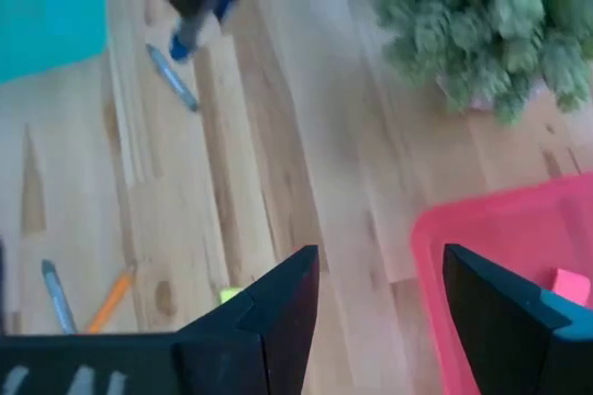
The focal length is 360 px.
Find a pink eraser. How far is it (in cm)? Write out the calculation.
Position in the image: (567, 286)
Opposite edges: (554, 280), (590, 293)
Span in the image = √((590 - 554)² + (293 - 280)²) = 38 px
Actual span ≈ 2.5 cm
Depth = focal length · actual span / span in the image = 360 · 2.5 / 38 = 23.7 cm
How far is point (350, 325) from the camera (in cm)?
28.0
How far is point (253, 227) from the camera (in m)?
0.30
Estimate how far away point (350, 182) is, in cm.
29.4
